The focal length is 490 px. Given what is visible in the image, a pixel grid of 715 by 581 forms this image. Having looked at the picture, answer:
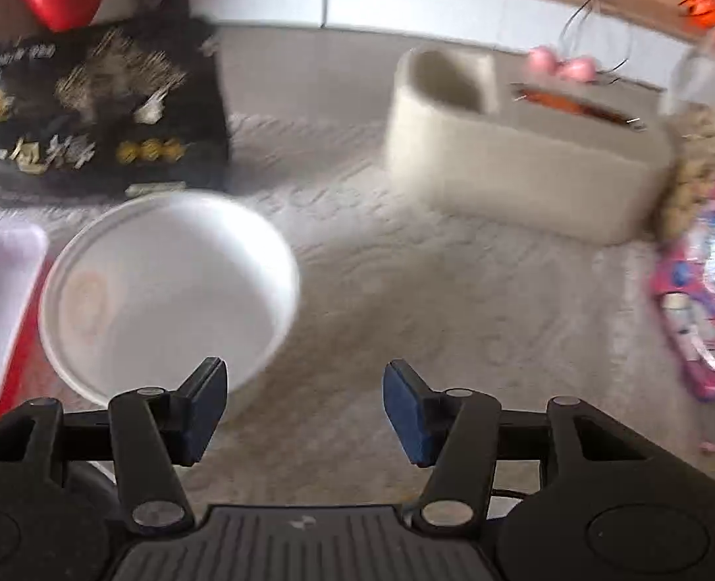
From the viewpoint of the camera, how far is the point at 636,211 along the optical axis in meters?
0.361

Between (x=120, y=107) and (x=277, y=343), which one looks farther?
(x=120, y=107)

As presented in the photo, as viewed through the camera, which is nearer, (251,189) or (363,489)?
(363,489)

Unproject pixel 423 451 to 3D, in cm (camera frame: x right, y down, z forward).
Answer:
(1.4, 3.3, 9.7)

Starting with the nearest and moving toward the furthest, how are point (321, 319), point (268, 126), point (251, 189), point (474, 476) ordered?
point (474, 476) < point (321, 319) < point (251, 189) < point (268, 126)

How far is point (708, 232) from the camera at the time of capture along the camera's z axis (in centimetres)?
31.7

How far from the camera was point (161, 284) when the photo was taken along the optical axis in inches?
12.09

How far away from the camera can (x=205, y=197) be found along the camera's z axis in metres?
0.290

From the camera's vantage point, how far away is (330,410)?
0.989 feet

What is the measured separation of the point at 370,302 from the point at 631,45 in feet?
5.207

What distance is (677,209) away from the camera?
0.361m

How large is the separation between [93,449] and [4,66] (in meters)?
0.340

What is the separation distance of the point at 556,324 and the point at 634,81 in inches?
61.70

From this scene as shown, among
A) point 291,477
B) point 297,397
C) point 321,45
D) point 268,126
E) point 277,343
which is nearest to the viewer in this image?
point 277,343

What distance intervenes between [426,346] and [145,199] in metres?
0.210

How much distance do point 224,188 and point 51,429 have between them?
1.108ft

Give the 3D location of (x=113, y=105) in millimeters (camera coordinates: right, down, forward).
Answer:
(-181, -137, 315)

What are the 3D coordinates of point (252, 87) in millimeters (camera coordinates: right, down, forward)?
(-273, -538, 1205)

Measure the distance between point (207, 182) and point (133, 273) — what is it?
115 mm

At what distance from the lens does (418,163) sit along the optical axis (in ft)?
1.225

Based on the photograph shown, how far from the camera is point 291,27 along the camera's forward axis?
141.9cm

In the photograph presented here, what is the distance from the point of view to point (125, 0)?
127.4 centimetres

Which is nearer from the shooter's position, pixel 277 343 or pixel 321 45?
pixel 277 343
